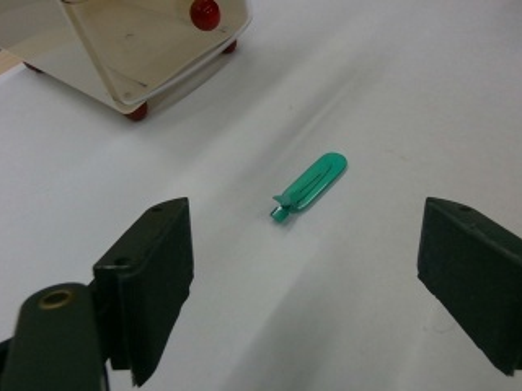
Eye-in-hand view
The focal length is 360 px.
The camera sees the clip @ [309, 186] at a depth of 7.5 inches.
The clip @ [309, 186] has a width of 0.6 inches.
